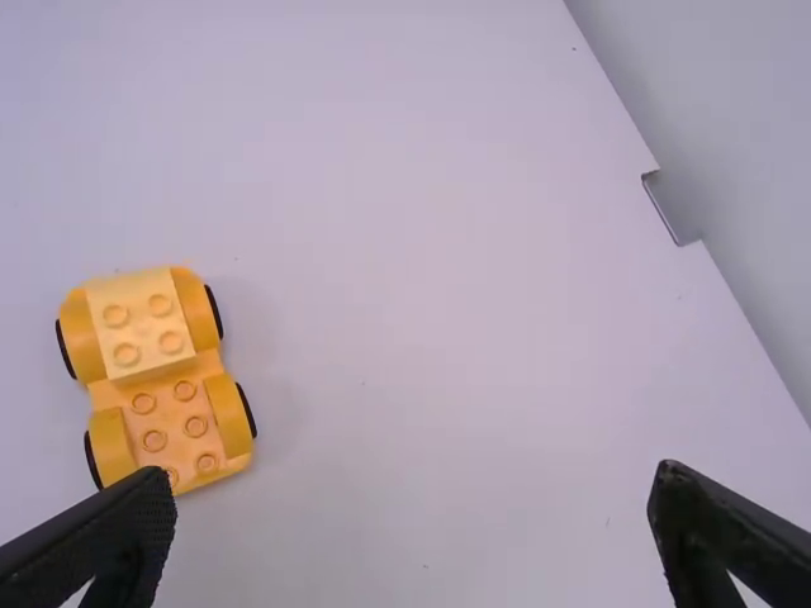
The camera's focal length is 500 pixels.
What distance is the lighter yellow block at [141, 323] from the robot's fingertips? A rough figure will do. Something like 14 centimetres.
